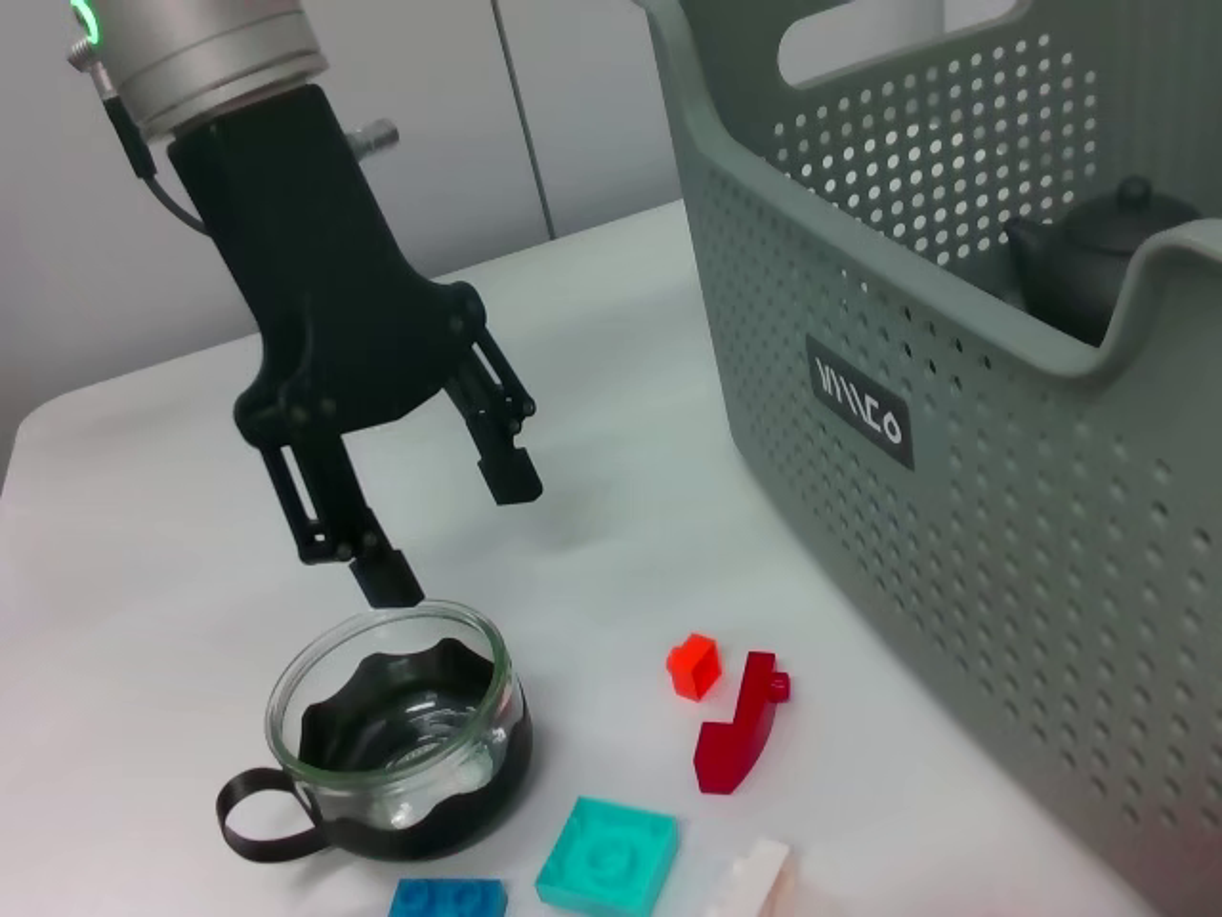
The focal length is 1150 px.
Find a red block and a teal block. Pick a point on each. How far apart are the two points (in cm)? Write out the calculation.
Red block: at (694, 663), depth ≈ 38.1 cm
Teal block: at (613, 854), depth ≈ 33.4 cm
Offset in the image plane ≈ 5.3 cm
Depth offset = 38.1 − 33.4 = 4.7 cm
Distance = √(offset in the image plane² + depth offset²) = √(5.3² + 4.7²) = 7.1 cm
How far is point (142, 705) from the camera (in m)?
0.444
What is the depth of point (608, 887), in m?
0.326
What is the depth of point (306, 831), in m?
0.362
